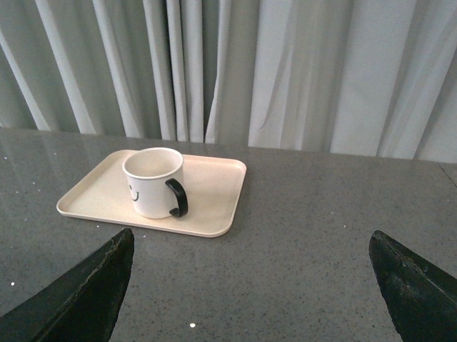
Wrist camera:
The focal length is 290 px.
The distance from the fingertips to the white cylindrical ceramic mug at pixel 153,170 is 425 millimetres.
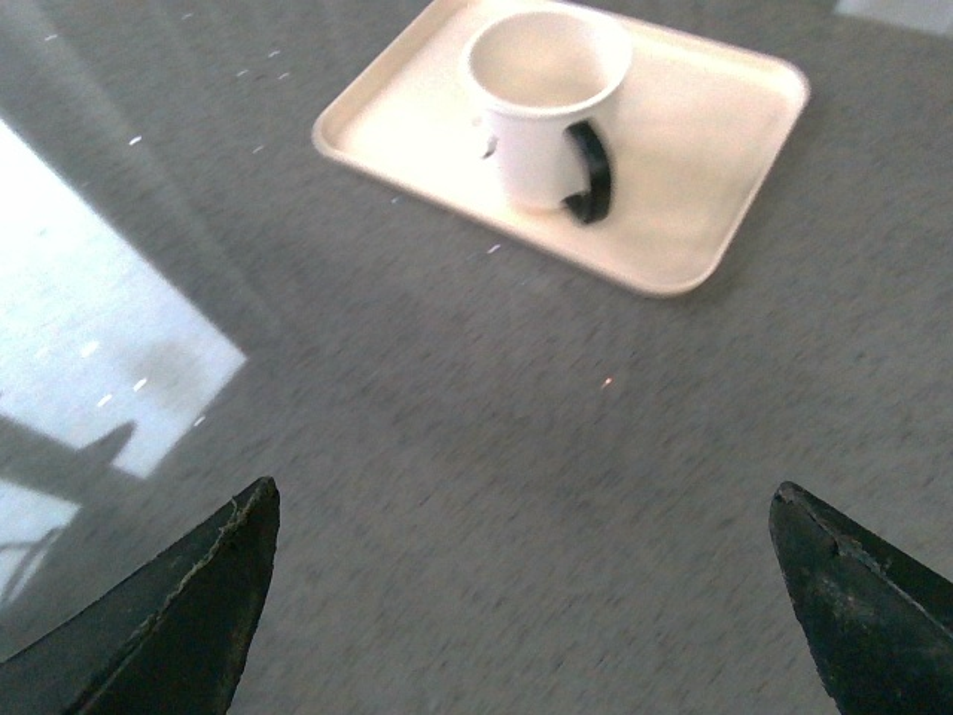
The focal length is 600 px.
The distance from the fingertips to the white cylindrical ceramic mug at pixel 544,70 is 353 millimetres.
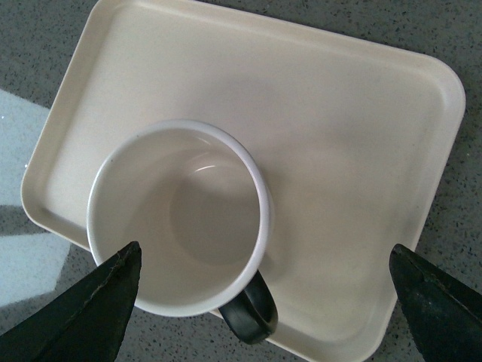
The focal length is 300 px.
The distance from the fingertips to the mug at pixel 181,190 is 147 millimetres.
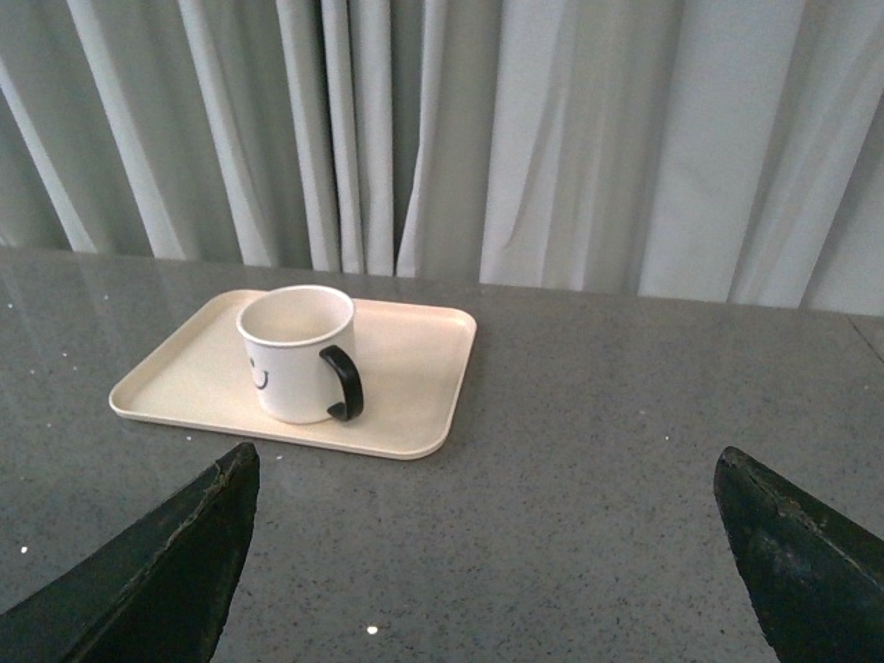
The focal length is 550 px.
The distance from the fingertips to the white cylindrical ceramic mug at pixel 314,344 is 339 millimetres.
